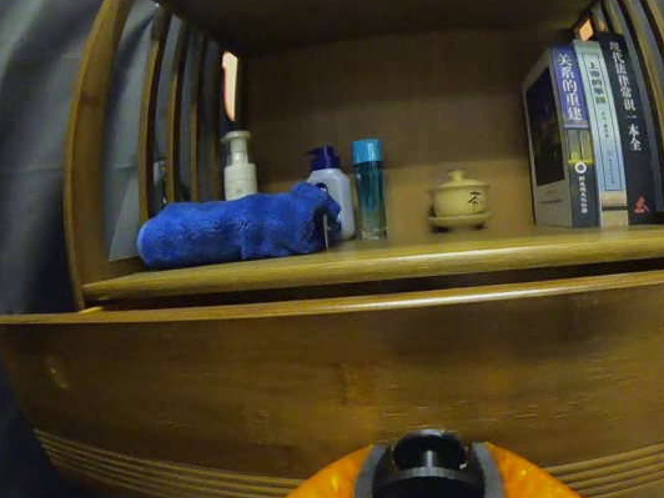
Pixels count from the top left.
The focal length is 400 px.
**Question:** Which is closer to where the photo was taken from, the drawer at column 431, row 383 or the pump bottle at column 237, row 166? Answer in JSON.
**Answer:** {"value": "drawer"}

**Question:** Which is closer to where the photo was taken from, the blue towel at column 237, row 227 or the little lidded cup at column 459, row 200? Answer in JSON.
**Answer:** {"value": "blue towel"}

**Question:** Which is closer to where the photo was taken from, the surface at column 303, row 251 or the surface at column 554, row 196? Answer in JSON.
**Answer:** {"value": "surface at column 303, row 251"}

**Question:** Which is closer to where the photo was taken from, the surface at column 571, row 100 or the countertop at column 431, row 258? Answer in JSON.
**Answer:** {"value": "countertop at column 431, row 258"}

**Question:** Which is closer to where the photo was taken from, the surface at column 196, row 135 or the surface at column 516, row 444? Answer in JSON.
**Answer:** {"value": "surface at column 516, row 444"}

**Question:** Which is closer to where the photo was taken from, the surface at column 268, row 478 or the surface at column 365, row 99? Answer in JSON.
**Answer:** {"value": "surface at column 268, row 478"}

